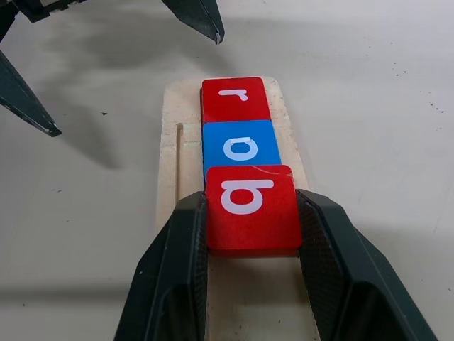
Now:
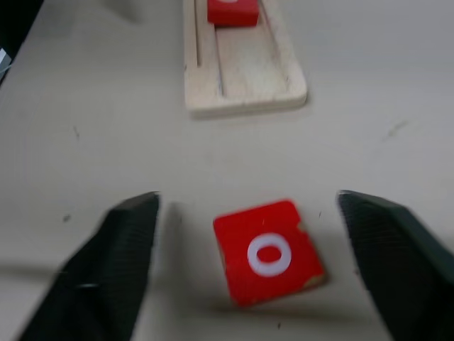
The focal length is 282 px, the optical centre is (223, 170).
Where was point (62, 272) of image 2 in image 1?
on the gripper
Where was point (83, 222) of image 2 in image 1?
out of view
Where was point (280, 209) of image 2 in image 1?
moved
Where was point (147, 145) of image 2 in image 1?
out of view
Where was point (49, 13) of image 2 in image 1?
out of view
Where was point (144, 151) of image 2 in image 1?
out of view
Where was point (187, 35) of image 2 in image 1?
hidden
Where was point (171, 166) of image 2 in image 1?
out of view
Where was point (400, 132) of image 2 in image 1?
out of view
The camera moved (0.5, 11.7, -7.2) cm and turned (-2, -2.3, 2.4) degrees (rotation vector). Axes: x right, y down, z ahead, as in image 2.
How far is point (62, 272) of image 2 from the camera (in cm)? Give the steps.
Match in image 1: it moves with the camera, so can't triangulate
Depth ≈ 6.0 cm
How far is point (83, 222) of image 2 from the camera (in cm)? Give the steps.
Match in image 1: out of view, so can't triangulate
Depth ≈ 11.0 cm
